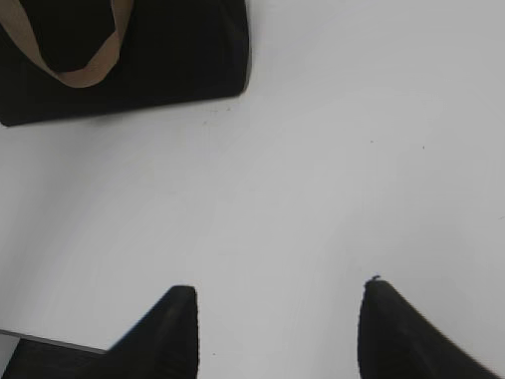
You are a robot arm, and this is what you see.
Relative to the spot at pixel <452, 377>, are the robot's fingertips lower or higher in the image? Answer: Higher
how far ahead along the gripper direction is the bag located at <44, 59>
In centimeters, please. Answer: 33.4 centimeters
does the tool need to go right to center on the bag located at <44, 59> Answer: Nope
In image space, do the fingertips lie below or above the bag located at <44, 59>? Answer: Below
